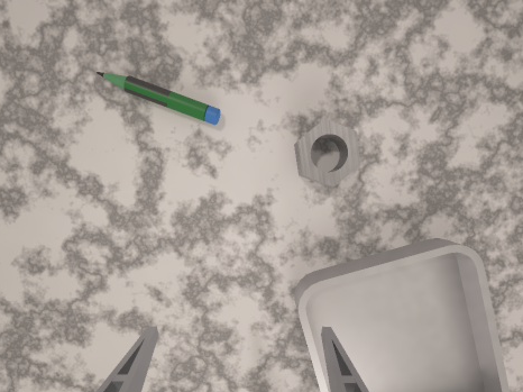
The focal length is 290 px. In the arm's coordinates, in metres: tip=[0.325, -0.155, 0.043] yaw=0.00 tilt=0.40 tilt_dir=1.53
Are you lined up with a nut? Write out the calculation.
Nut: at (343, 146)
Going straight down, the gripper lands at: (248, 260)
Error right in the image ≈ 0.066 m
Error up in the image ≈ 0.081 m
Image right, in the arm's axes = (cos(yaw), sin(yaw)) = (cos(0.00), sin(0.00)) = (1.000, 0.000)
Image up, in the arm's axes = (-sin(yaw), cos(yaw)) = (0.000, 1.000)
Move = error right * image right + error up * image up = 0.066 * (1.000, 0.000) + 0.081 * (0.000, 1.000) = (0.066, 0.081) m
Goal = tip + move = (0.325, -0.155) + (0.066, 0.081) = (0.391, -0.074) m
Length of the move = sqrt(0.066^2 + 0.081^2) = 0.104 m
Lined up (within 0.02 m)? 0.104 >= 0.02, so no
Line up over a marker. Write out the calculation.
Marker: at (165, 98)
Going straight down, the gripper lands at: (248, 260)
Error right in the image ≈ -0.054 m
Error up in the image ≈ 0.114 m
Image right, in the arm's axes = (cos(yaw), sin(yaw)) = (cos(0.00), sin(0.00)) = (1.000, 0.000)
Image up, in the arm's axes = (-sin(yaw), cos(yaw)) = (0.000, 1.000)
Move = error right * image right + error up * image up = -0.054 * (1.000, 0.000) + 0.114 * (0.000, 1.000) = (-0.054, 0.114) m
Goal = tip + move = (0.325, -0.155) + (-0.054, 0.114) = (0.271, -0.041) m
Length of the move = sqrt((-0.054)^2 + 0.114^2) = 0.126 m
Already lined up (within 0.02 m)? 0.126 >= 0.02, so no
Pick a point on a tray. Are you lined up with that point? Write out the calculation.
Tray: at (413, 336)
Going straight down, the gripper lands at: (248, 260)
Error right in the image ≈ 0.126 m
Error up in the image ≈ -0.060 m
Image right, in the arm's axes = (cos(yaw), sin(yaw)) = (cos(0.00), sin(0.00)) = (1.000, 0.000)
Image up, in the arm's axes = (-sin(yaw), cos(yaw)) = (0.000, 1.000)
Move = error right * image right + error up * image up = 0.126 * (1.000, 0.000) + (-0.060) * (0.000, 1.000) = (0.126, -0.060) m
Goal = tip + move = (0.325, -0.155) + (0.126, -0.060) = (0.451, -0.215) m
Length of the move = sqrt(0.126^2 + (-0.060)^2) = 0.140 m
Lined up (within 0.02 m)? 0.140 >= 0.02, so no
